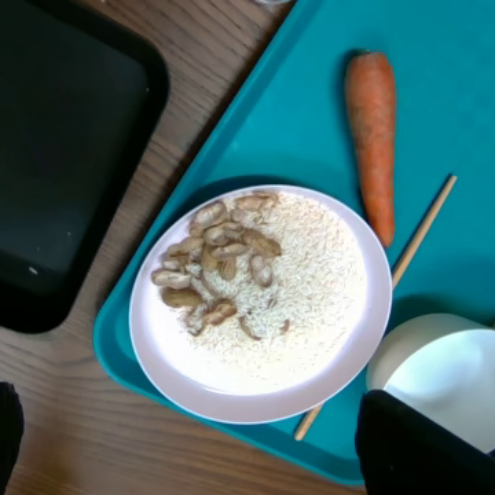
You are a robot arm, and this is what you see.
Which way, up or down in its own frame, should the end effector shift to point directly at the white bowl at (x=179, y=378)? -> Down.
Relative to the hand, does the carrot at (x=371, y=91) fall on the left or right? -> Right.
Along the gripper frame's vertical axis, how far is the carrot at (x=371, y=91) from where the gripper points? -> 0.040 m up.
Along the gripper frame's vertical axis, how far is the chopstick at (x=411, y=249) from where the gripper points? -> 0.071 m down.
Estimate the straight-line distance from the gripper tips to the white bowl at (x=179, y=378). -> 0.244 m.
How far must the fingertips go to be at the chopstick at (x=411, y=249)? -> 0.281 m.
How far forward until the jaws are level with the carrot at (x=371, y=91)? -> 0.205 m.
